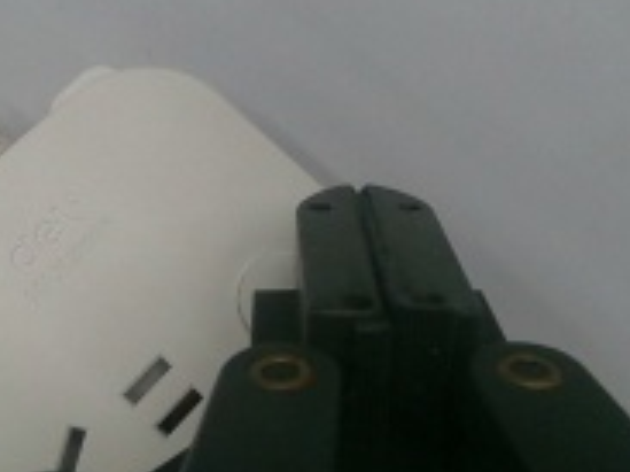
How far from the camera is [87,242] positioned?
0.376 feet

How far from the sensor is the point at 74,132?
119 millimetres

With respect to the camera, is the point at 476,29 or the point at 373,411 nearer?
the point at 373,411

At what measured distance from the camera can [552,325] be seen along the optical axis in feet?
0.509

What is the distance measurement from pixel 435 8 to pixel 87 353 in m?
0.108

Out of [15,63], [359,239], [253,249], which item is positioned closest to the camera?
[359,239]

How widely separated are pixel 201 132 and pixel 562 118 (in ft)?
0.282

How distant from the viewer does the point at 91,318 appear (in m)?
0.112

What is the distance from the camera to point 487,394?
0.228 ft

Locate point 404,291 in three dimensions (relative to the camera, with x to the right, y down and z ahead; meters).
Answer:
(0.009, 0.006, 0.080)

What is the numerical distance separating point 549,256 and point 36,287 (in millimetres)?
102

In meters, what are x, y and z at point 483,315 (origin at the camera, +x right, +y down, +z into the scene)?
(0.017, 0.008, 0.079)

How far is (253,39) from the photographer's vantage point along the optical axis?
160 mm

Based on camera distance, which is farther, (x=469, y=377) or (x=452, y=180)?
(x=452, y=180)

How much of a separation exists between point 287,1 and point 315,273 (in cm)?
9.8

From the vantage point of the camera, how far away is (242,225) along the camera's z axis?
119 mm

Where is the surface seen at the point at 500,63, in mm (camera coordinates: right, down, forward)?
(41, -38, 167)

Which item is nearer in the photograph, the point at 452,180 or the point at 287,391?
the point at 287,391

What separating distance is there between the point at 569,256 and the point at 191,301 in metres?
0.085

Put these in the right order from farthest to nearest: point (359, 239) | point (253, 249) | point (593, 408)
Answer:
1. point (253, 249)
2. point (359, 239)
3. point (593, 408)

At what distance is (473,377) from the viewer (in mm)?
72

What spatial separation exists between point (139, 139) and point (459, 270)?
0.195 feet

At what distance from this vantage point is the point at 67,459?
108 mm
